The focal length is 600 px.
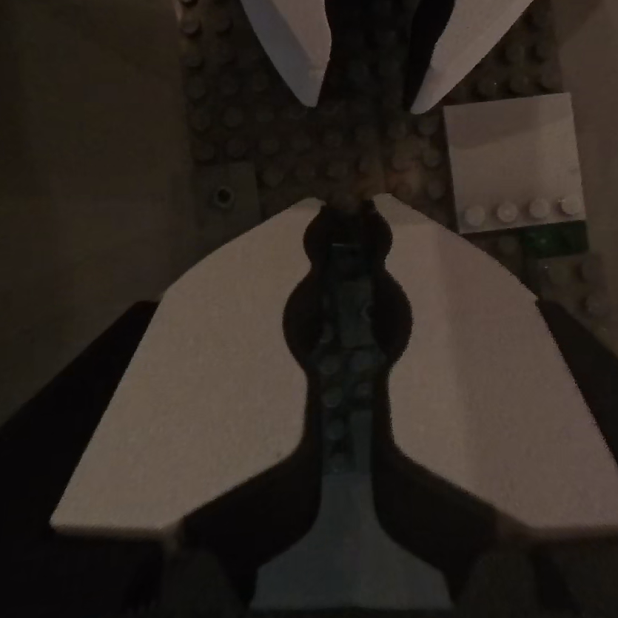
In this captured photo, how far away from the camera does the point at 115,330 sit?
93 millimetres

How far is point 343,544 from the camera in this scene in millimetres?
160

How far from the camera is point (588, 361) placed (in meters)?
0.08

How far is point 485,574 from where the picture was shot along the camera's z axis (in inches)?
2.39

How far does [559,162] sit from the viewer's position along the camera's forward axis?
0.14m
